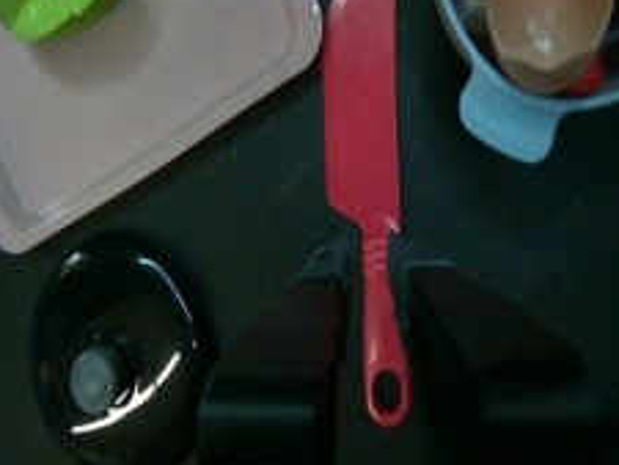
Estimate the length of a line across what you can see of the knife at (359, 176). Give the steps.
Real size ≈ 3.8 cm
Edges: (328, 177), (397, 175)
Size in the image = √((397 - 328)² + (177 - 175)²) = 69 px
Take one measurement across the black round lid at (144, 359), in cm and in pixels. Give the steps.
Real size ≈ 10.3 cm
Edges: (34, 359), (207, 359)
Size in the image = 207 - 34 = 173 px
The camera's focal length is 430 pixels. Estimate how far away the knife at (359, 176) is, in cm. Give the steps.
Depth = focal length · real size / size in the image = 430 · 3.8 / 69 = 23.7 cm
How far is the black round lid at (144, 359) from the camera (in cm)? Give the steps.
Depth = focal length · real size / size in the image = 430 · 10.3 / 173 = 25.6 cm
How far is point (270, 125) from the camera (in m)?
0.24
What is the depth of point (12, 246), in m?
0.26
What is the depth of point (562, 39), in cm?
18.1
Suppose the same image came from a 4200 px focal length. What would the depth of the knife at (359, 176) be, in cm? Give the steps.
Depth = focal length · real size / size in the image = 4200 · 3.8 / 69 = 231.3 cm
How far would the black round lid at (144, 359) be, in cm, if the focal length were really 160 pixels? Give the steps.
Depth = focal length · real size / size in the image = 160 · 10.3 / 173 = 9.5 cm
